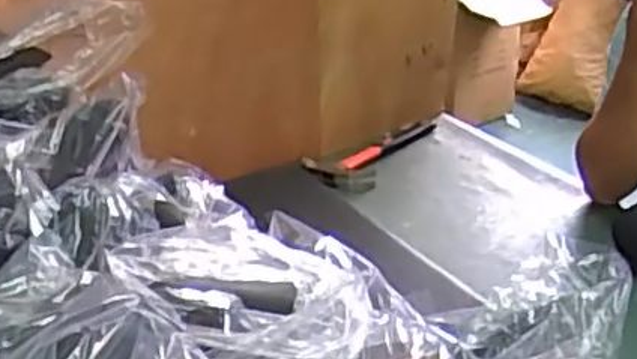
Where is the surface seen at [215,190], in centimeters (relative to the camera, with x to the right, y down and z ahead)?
(-12.4, 1.3, 110.4)

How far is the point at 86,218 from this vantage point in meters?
0.808

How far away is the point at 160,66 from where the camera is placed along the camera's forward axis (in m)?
1.571

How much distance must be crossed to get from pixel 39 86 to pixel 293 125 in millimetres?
743

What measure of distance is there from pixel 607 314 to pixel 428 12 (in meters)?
0.899

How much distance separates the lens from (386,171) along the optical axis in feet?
5.614

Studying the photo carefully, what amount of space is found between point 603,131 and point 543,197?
19.4 centimetres

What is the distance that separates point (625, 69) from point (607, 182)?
9.37 inches

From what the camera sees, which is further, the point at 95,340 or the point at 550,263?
the point at 550,263

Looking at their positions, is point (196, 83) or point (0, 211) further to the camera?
point (196, 83)

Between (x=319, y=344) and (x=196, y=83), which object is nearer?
(x=319, y=344)

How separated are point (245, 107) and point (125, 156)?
2.038ft

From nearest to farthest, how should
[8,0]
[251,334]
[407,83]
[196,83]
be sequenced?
[251,334] < [8,0] < [196,83] < [407,83]

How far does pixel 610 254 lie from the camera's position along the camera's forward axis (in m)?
1.179

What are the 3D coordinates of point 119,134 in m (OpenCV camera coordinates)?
(-0.230, -0.052, 1.060)

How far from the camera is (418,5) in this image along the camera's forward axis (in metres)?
1.784

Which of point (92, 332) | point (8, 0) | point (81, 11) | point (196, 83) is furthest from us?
point (196, 83)

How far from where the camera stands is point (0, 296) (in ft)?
2.387

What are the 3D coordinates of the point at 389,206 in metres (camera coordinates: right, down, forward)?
(0.125, 0.047, 1.598)

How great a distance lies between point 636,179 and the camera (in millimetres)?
1604

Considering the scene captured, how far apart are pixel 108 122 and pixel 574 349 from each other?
59.4 cm

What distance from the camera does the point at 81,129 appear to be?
3.339ft

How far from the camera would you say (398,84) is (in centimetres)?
182.6
